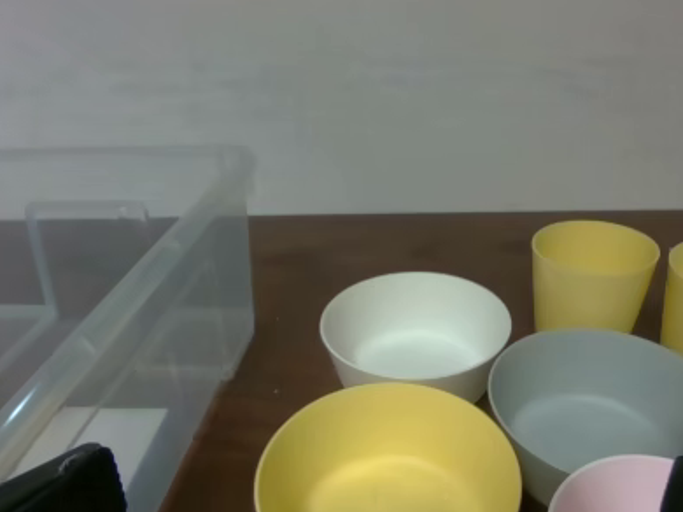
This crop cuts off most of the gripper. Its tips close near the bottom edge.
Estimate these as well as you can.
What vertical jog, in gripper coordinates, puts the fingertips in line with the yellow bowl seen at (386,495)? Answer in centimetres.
down 14.8 cm

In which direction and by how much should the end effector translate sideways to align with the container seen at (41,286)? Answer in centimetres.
left 27.4 cm

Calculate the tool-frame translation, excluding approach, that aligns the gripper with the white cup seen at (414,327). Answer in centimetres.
right 2.0 cm, down 12.3 cm

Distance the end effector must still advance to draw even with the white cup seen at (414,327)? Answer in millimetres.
about 290 mm

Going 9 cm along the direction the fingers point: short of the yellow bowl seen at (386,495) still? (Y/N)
Y

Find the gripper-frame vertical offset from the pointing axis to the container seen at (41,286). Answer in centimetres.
down 11.2 cm

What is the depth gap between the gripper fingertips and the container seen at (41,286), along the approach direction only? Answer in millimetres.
about 335 mm

